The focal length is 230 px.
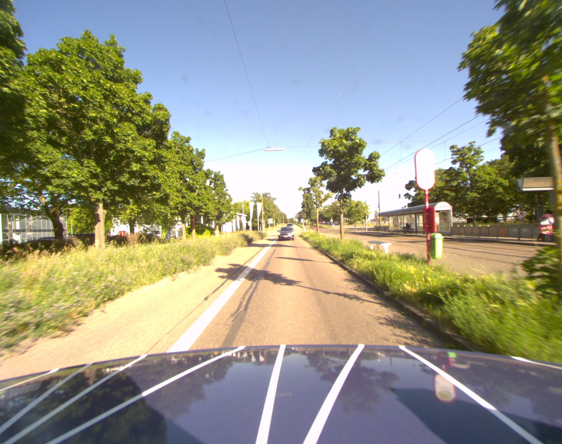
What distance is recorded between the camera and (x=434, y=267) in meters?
6.41

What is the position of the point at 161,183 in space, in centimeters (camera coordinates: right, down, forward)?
(-767, -243, 1504)

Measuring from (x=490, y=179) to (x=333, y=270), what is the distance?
126 feet

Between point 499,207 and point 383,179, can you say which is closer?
point 383,179

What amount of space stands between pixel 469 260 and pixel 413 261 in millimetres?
2428

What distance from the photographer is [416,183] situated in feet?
21.8

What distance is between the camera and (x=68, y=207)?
91.7ft

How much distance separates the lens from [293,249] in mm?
16688

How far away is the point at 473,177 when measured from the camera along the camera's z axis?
33.4 m

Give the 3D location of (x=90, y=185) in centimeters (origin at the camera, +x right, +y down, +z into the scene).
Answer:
(-966, -183, 1191)

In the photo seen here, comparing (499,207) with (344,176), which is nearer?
(344,176)

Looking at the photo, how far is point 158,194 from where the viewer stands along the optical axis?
50.3 feet

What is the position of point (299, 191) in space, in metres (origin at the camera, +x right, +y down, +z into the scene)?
(2.06, -3.37, 25.92)

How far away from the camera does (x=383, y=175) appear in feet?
41.3

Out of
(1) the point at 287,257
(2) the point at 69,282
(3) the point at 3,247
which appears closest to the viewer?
(2) the point at 69,282

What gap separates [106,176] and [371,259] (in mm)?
15044

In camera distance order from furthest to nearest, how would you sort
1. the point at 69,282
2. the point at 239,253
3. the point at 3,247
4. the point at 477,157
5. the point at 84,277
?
the point at 477,157
the point at 3,247
the point at 239,253
the point at 84,277
the point at 69,282

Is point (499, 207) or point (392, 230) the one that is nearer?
point (392, 230)

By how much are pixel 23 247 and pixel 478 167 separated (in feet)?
176

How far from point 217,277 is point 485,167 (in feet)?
145

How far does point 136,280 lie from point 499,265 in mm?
11509

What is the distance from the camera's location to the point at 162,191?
15.3 m

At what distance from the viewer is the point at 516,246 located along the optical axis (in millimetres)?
12254
